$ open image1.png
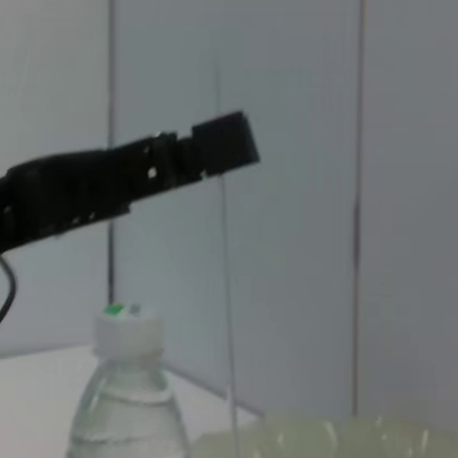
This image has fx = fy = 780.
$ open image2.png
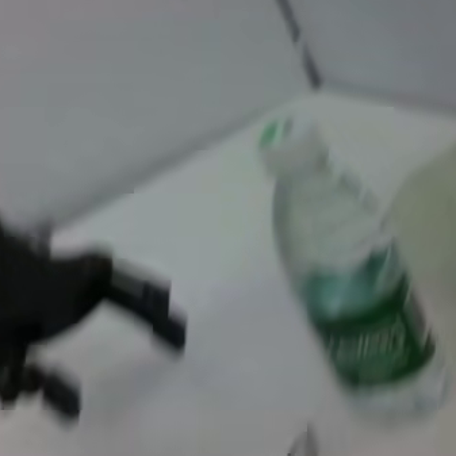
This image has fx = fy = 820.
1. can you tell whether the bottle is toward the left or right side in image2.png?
right
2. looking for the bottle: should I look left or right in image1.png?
left
